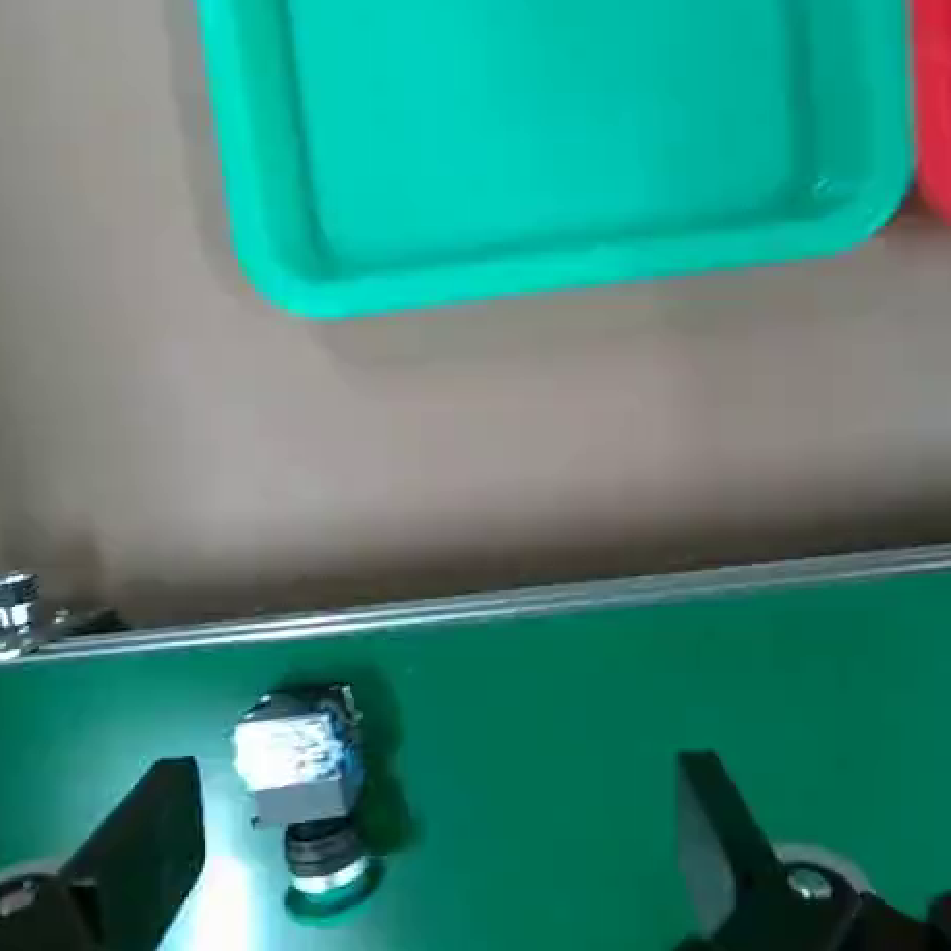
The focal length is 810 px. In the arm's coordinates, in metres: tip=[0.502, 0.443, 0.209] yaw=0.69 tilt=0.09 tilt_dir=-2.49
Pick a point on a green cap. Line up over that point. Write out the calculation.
Green cap: at (334, 898)
Going straight down, the gripper lands at: (511, 549)
Gap right in the picture ≈ -0.061 m
Gap up in the picture ≈ -0.114 m
Picture right, in the arm's axes = (cos(yaw), sin(yaw)) = (cos(0.69), sin(0.69)) = (0.771, 0.637)
Picture up, in the arm's axes = (-sin(yaw), cos(yaw)) = (-0.637, 0.771)
Move = gap right × picture right + gap up × picture up = -0.061 × (0.771, 0.637) + (-0.114) × (-0.637, 0.771) = (0.026, -0.127) m
New position = tip + move = (0.502, 0.443) + (0.026, -0.127) = (0.528, 0.316) m
Distance to move = √(0.026² + (-0.127)²) = 0.130 m
Lined up to begin with (within 0.02 m)? 0.130 ≥ 0.02, so no
